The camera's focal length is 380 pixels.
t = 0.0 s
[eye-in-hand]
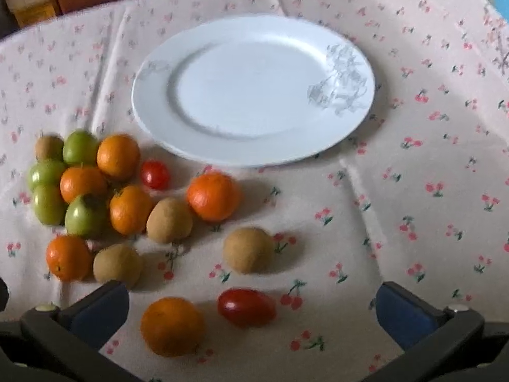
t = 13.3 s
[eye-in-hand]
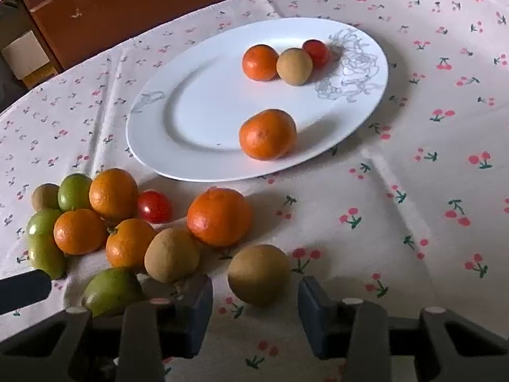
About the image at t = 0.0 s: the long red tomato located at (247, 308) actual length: 3.0 centimeters.
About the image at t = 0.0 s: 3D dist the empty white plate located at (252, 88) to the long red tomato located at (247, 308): 19.3 centimeters.
